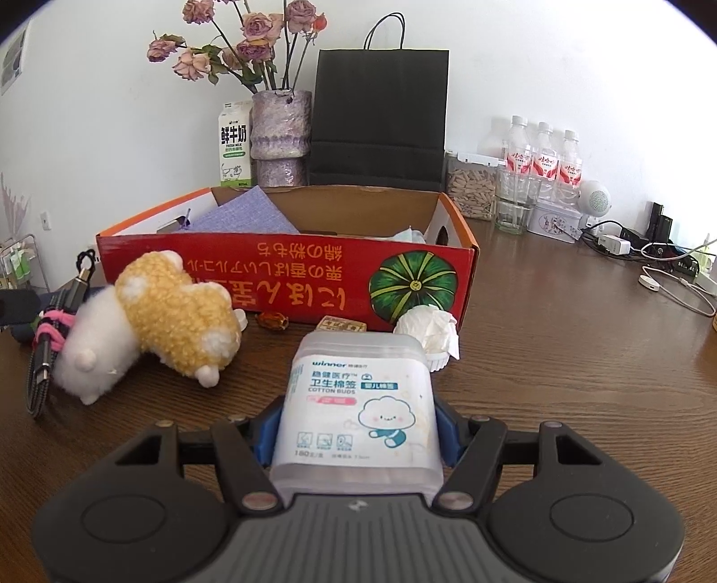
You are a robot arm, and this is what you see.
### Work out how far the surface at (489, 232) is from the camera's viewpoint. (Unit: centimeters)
Looks like 52.0 centimeters.

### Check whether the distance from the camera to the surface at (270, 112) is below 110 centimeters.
Yes.

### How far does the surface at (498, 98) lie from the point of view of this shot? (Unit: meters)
Around 0.545 meters.

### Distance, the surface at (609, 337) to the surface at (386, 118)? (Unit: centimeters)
Around 51.9 centimeters.

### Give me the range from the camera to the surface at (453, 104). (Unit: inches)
Estimated at 22.7 inches.

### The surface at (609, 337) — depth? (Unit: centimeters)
The depth is 25.4 centimeters.

